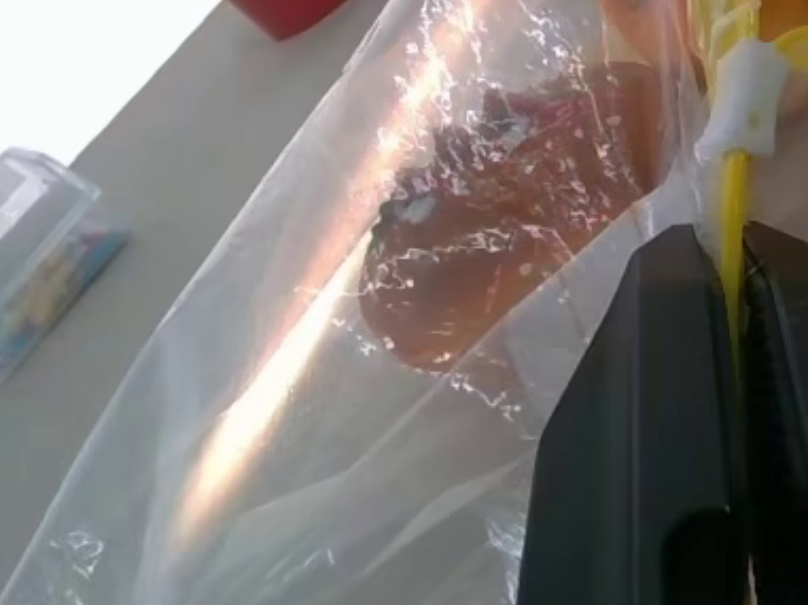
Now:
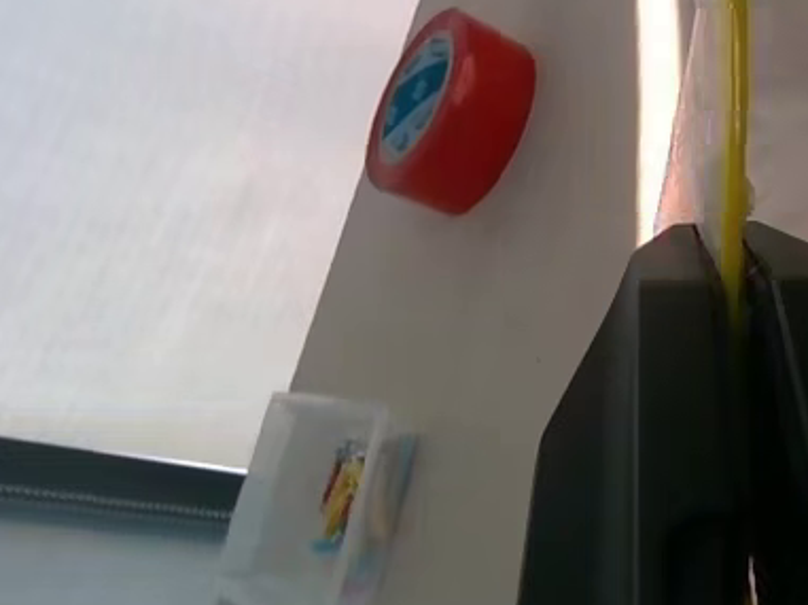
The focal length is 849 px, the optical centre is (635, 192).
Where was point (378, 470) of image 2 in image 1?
[69, 257]
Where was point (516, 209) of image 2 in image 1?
[333, 41]
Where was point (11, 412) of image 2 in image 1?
out of view
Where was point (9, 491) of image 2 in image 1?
out of view
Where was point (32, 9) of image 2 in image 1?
out of view
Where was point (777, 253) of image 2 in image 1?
on the gripper
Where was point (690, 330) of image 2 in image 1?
on the gripper
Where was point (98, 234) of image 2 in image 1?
out of view
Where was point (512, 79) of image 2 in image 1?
out of view
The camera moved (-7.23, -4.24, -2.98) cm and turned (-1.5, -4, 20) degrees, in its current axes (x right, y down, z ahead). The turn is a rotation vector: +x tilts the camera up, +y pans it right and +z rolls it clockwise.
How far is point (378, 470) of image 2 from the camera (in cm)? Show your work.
Same point in image 1: (69, 257)
Lens distortion: too large to triangulate
Depth by eye ≈ 41.1 cm
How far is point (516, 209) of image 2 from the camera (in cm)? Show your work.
Same point in image 1: (333, 41)
Lens distortion: small
With the camera's turn undone = (333, 41) rotated by (1.5, 4, -20) degrees = (360, 123)
Parallax in x = 360 - 516 = -156 px
Pixels from centre = 360 - 635 = -275 px
Depth = (focal length · move right - pixels from centre · move ahead) / parallax = (849 · (-7.23) - (-275) · (-2.98)) / (-156) = (-6138.27 - 819.5) / (-156) = -6957.77 / (-156) = 44.6 cm
